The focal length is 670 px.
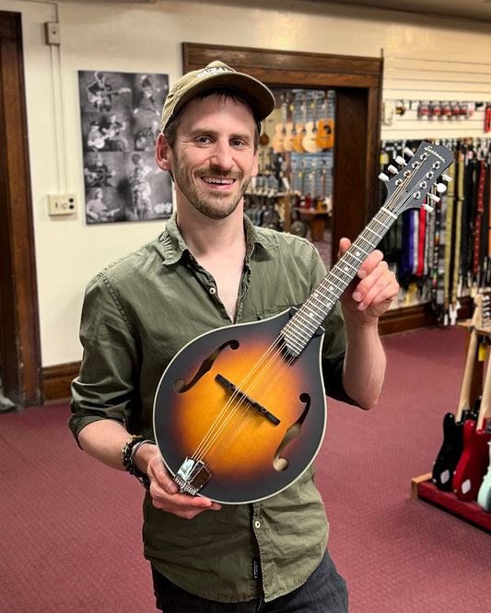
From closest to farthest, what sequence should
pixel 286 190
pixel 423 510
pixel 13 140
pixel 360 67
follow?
pixel 423 510 < pixel 13 140 < pixel 360 67 < pixel 286 190

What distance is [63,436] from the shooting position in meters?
3.96

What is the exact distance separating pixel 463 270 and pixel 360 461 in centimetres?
330

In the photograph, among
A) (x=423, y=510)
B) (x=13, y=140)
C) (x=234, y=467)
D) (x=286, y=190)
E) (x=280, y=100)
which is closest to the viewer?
(x=234, y=467)

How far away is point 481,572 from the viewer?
266cm

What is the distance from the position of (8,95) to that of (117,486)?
7.81ft

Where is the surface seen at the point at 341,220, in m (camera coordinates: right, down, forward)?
(0.85, -0.77, 5.98)

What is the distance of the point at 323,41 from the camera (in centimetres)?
521

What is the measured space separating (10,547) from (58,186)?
2282 mm

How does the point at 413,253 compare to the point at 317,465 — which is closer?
the point at 317,465

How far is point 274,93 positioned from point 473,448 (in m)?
7.63

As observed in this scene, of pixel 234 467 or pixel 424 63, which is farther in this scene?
pixel 424 63

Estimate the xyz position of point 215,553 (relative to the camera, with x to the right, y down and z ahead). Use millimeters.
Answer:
(-56, 454, 1230)

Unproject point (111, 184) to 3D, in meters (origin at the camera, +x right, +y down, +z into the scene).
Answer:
(-0.88, -0.80, 4.42)

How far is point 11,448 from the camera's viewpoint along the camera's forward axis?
3.79m

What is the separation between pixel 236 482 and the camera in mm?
1108

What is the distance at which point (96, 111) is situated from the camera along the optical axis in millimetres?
4254

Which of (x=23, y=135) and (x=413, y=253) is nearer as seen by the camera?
(x=23, y=135)

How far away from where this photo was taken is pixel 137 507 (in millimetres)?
3148

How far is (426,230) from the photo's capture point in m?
5.92

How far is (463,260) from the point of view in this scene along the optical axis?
6309 mm

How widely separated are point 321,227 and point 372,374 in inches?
395

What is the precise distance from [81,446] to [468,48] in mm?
6061
